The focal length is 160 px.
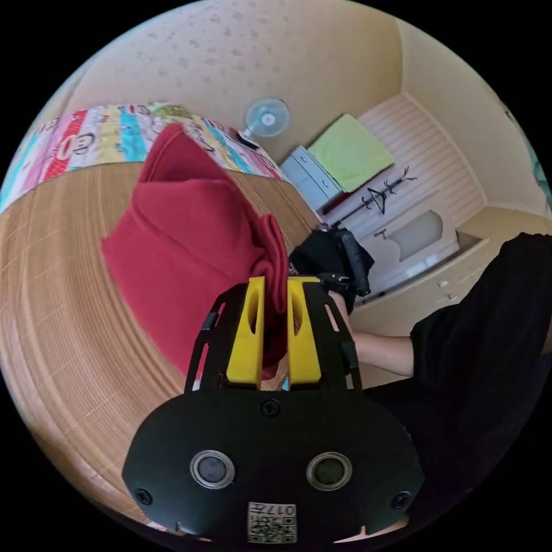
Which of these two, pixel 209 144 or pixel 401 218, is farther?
pixel 401 218

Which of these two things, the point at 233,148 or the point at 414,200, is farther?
the point at 414,200

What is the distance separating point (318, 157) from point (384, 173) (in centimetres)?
106.1

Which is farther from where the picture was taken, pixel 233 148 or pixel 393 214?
pixel 393 214

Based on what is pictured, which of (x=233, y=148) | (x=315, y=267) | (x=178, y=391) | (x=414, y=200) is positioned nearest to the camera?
(x=178, y=391)

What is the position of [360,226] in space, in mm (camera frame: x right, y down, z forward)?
(1325, -888, 2360)

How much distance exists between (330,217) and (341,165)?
2.874 ft

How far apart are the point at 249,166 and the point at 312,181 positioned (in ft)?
4.962

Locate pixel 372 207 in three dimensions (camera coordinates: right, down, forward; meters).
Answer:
(1.476, -1.154, 2.140)

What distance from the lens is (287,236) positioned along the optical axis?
32.15 inches

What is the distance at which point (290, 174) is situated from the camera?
7.314 feet

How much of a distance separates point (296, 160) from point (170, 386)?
283.8cm

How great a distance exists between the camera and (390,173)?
70.27 inches

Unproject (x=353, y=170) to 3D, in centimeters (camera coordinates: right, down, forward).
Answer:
(109.9, -162.7, 191.4)

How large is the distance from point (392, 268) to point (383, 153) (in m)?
1.831

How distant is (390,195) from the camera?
1.927 metres

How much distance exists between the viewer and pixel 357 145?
1707 millimetres

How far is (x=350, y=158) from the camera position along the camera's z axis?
6.074 feet

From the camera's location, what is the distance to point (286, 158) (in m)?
2.192

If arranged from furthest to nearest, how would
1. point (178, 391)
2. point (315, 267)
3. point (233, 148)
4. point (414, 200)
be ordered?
point (414, 200) → point (233, 148) → point (315, 267) → point (178, 391)

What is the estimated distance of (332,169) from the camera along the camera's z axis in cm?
205.0

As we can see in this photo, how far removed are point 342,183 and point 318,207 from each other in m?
0.549

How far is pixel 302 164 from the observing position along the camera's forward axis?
2.093 meters
